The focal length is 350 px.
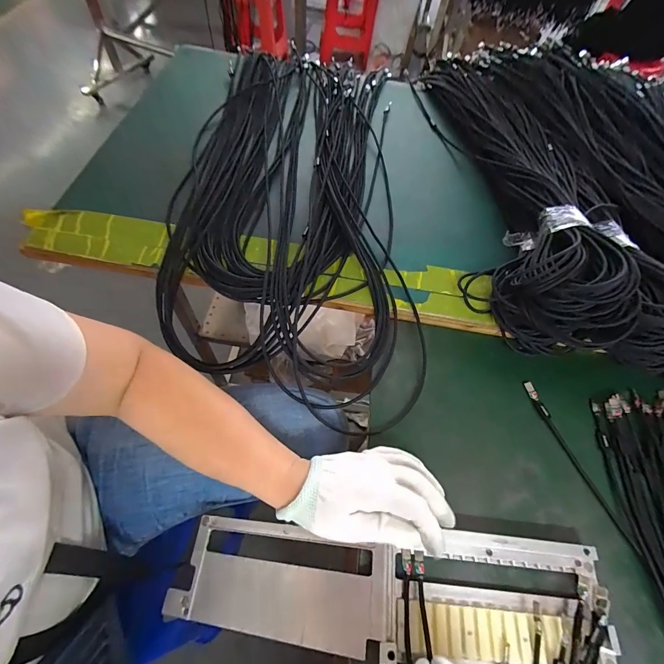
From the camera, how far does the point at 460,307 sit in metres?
0.456

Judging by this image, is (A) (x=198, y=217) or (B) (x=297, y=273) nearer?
(B) (x=297, y=273)

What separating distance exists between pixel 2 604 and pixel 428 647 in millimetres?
307

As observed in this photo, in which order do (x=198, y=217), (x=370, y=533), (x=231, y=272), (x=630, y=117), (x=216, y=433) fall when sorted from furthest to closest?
(x=630, y=117) → (x=198, y=217) → (x=231, y=272) → (x=216, y=433) → (x=370, y=533)

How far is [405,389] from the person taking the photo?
40.4cm

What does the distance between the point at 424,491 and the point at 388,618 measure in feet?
0.344

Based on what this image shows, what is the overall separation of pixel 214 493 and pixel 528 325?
417mm

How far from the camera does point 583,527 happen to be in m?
0.346

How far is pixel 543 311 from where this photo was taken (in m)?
0.397

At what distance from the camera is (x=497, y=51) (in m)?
0.755

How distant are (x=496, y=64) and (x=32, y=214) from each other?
2.853 feet

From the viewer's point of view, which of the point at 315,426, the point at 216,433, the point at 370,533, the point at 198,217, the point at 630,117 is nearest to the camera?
the point at 370,533

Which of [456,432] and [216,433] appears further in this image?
[456,432]

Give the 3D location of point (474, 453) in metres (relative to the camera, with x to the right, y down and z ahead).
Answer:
(0.157, 0.135, 0.382)

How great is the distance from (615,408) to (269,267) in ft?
1.484

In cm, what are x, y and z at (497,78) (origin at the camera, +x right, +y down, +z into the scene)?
(32.8, -50.3, 68.6)

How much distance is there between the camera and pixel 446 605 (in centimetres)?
30.1

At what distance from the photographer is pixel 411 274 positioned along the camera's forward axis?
1.549 ft

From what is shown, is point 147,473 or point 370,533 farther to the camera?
point 147,473

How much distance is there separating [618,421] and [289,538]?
39.2 cm

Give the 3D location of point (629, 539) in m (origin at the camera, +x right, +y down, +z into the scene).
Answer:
(0.297, 0.208, 0.346)

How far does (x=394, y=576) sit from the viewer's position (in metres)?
0.307

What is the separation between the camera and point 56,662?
0.339 metres
